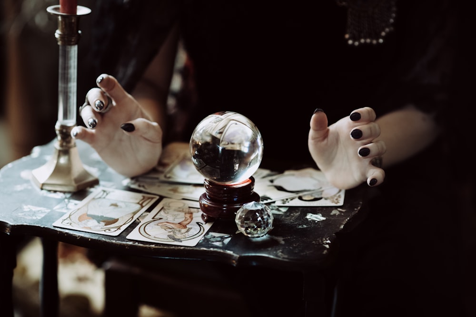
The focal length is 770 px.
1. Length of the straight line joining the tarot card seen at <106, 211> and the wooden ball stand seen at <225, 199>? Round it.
about 5 inches
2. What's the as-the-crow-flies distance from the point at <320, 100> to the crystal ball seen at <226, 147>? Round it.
about 14 inches
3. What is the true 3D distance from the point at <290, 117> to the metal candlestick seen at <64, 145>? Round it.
about 14 inches
